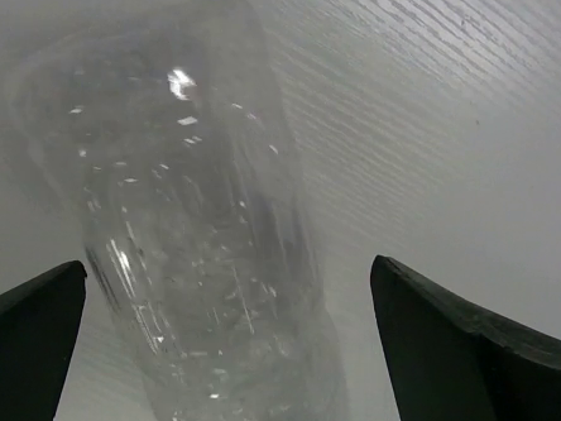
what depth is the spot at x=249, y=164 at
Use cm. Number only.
17.3
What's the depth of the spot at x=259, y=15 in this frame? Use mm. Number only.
163
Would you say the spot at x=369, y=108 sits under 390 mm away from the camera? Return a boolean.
true
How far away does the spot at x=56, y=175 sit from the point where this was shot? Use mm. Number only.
171
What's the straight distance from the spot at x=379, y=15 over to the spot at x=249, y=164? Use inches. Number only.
2.6
